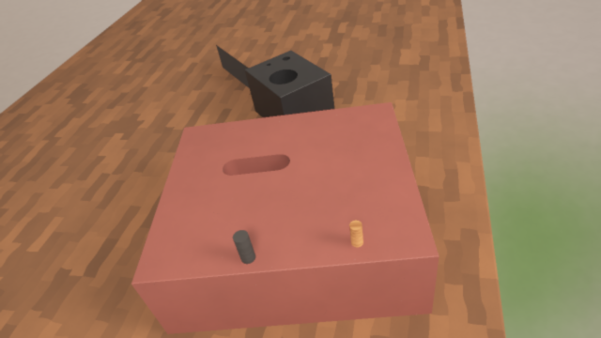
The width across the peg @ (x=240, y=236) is 1.1 cm.
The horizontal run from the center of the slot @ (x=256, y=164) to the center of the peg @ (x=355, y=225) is 12.9 cm.
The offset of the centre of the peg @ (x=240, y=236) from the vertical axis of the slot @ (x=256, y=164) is 10.4 cm.
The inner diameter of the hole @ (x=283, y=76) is 3.6 cm.
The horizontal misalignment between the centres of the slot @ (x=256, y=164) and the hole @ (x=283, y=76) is 17.6 cm.
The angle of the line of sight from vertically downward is 49 deg.
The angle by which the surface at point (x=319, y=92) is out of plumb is 0 deg.
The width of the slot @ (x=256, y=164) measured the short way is 2.2 cm.
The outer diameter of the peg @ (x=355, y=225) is 0.9 cm.
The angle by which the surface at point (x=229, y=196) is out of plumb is 90 deg.
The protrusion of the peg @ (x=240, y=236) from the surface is 2.5 cm.
